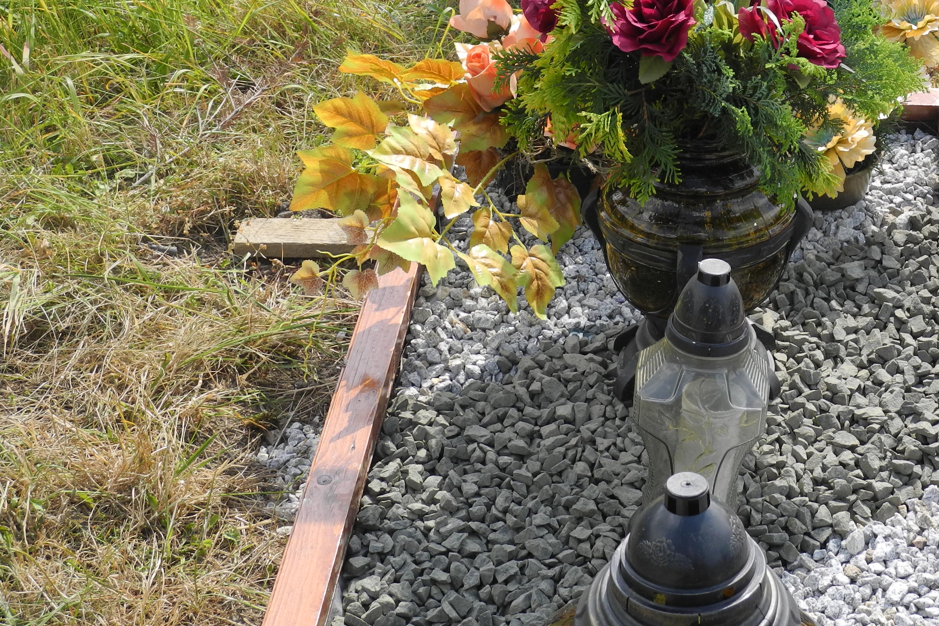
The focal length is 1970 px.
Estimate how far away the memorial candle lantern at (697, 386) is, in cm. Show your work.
Endpoints: (728, 264), (708, 486)
Physical size ≈ 21.5 cm
Apparent size = √((728 - 708)² + (486 - 264)²) = 223 px
Depth = focal length × physical size / apparent size = 1970 × 21.5 / 223 = 189.9 cm
